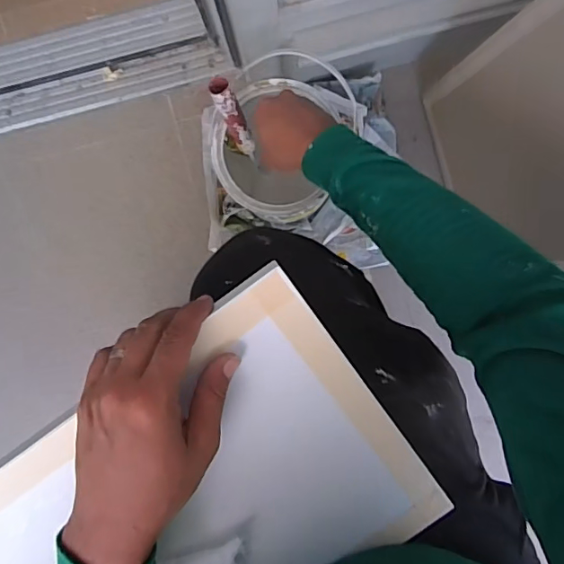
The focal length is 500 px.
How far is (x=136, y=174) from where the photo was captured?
0.835 metres

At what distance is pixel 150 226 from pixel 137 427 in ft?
1.917

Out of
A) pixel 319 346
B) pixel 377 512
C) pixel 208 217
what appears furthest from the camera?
pixel 208 217

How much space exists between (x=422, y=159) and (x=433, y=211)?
42.0 cm

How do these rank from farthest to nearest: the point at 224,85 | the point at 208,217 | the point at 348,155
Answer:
the point at 208,217
the point at 224,85
the point at 348,155

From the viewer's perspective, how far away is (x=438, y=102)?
0.788 m

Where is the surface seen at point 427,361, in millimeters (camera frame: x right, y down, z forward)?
(129, 70, 440)

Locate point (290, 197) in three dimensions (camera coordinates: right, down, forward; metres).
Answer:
(0.013, -0.128, 0.756)

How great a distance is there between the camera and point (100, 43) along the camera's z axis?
0.767 meters

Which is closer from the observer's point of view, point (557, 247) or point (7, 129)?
point (557, 247)

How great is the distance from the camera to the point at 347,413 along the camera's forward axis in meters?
0.386

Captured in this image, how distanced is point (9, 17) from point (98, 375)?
2.375 ft

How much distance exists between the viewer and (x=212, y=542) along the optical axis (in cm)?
38.9

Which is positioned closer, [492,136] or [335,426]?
[335,426]

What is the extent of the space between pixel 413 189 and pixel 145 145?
1.752 feet

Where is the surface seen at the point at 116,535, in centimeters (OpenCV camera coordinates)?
(-9.9, 15.1, 29.8)

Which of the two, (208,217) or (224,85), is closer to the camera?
(224,85)

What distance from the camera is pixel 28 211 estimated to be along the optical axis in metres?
0.839

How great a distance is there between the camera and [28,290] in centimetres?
84.3

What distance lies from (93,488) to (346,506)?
0.672 feet

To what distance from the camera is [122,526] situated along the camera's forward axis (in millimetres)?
297

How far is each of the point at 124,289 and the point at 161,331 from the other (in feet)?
1.773

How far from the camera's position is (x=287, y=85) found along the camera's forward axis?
0.612m
